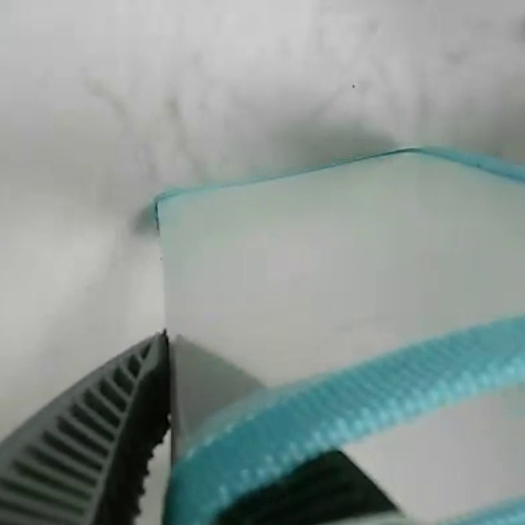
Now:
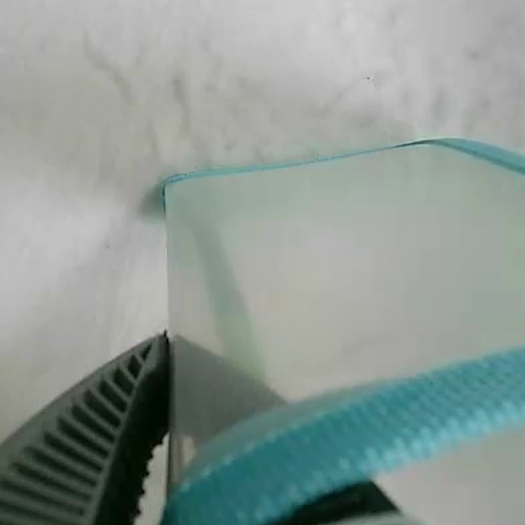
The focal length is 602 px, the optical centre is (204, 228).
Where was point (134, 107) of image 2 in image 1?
[132, 130]
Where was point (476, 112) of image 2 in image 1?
[461, 112]
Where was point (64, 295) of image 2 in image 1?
[73, 314]
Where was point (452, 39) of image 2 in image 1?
[431, 45]
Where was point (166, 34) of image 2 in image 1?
[159, 60]
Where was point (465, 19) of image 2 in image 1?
[442, 25]
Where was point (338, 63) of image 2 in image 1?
[323, 75]
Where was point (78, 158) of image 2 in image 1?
[81, 181]
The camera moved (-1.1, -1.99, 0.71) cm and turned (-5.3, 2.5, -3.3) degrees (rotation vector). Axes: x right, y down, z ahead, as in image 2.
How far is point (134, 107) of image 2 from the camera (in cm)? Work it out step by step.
Match in image 1: (132, 130)
Lens distortion: small
Without the rotation = (132, 130) rotated by (5.3, -2.5, 3.3) degrees = (111, 66)
Parallax in y = 66 − 107 = -41 px
Pixels from centre = 66 − 228 = -162 px
Depth = (focal length × move down − pixels from centre × move ahead) ÷ parallax = (602 × (-1.99) − (-162) × 0.71) ÷ (-41) = (-1197.98 − (-115.02)) ÷ (-41) = -1082.96 ÷ (-41) = 26.4 cm
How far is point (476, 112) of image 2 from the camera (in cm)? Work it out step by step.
Match in image 1: (461, 112)
Lens distortion: small
Without the rotation = (461, 112) rotated by (5.3, -2.5, 3.3) degrees = (443, 70)
Parallax in y = 70 − 112 = -42 px
Pixels from centre = 70 − 228 = -158 px
Depth = (focal length × move down − pixels from centre × move ahead) ÷ parallax = (602 × (-1.99) − (-158) × 0.71) ÷ (-42) = (-1197.98 − (-112.18)) ÷ (-42) = -1085.8 ÷ (-42) = 25.9 cm
